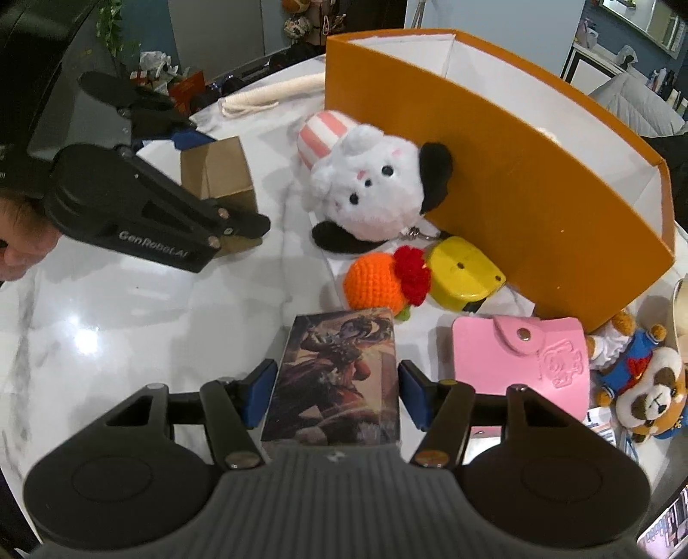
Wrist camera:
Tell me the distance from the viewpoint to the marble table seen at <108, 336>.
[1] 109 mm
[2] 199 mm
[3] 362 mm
2
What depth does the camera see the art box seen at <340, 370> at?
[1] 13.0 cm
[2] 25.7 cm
1
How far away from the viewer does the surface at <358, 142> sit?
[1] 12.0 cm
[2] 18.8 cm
2
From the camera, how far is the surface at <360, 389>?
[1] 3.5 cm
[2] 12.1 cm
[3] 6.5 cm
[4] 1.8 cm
2
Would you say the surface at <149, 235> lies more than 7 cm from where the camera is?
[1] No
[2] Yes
2
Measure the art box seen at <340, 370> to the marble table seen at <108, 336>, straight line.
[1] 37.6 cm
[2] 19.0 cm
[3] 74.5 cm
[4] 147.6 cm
2
